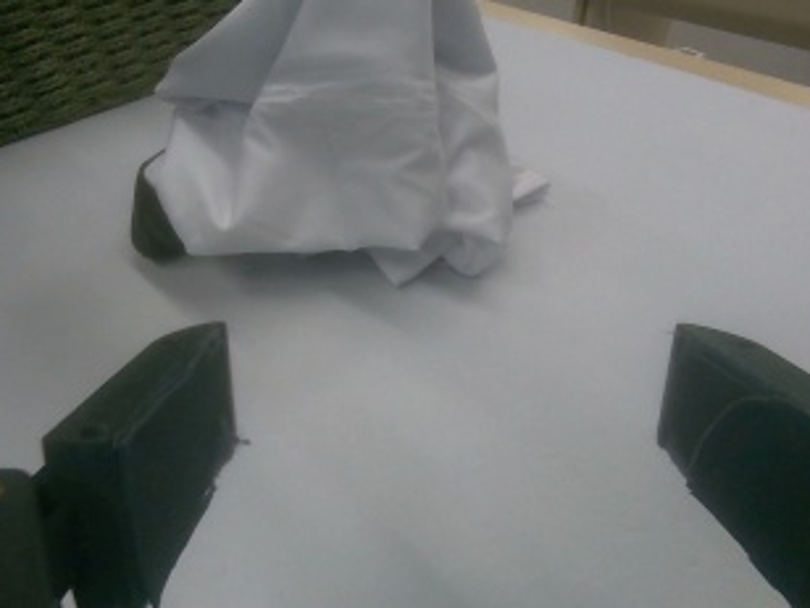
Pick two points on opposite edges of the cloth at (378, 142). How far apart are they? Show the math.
Actual size ≈ 13.8 cm
Edges: (166, 142), (503, 142)
Size in the image = 503 - 166 = 337 px
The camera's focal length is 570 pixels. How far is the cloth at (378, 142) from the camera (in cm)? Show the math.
Depth = focal length × actual size / size in the image = 570 × 13.8 / 337 = 23.3 cm
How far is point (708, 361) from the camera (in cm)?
7.4
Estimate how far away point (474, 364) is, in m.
0.219
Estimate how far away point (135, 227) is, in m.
0.256
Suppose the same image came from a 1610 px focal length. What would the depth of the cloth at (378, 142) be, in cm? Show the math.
Depth = focal length × actual size / size in the image = 1610 × 13.8 / 337 = 65.9 cm
